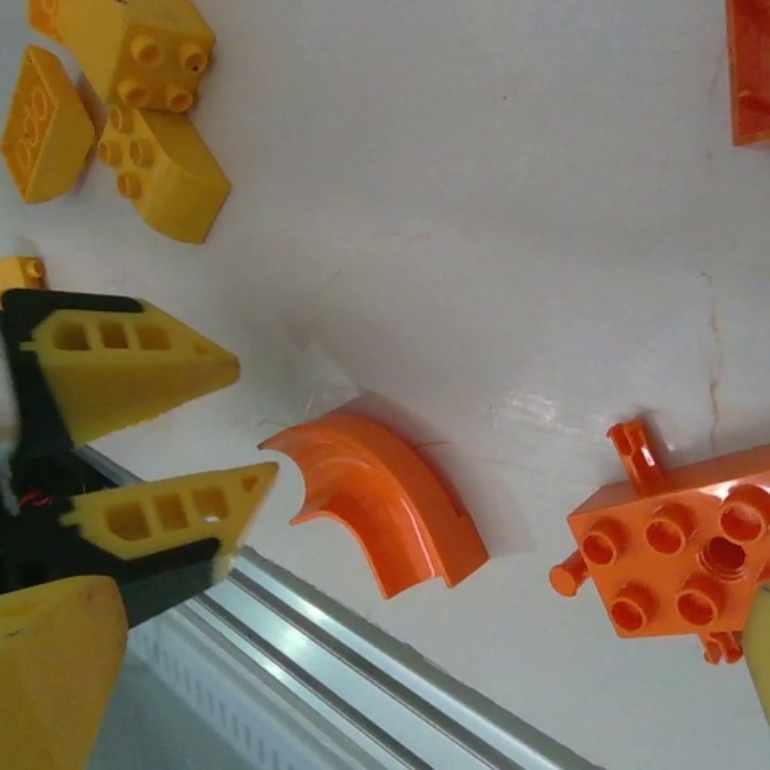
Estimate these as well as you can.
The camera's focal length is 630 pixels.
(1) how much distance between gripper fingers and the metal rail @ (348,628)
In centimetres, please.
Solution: 16.9 cm
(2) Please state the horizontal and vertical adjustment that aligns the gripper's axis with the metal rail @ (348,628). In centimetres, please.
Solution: 3.3 cm left / 12.4 cm down
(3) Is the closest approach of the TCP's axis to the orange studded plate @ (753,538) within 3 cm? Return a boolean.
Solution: False
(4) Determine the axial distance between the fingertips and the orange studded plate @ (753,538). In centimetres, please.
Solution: 2.7 cm
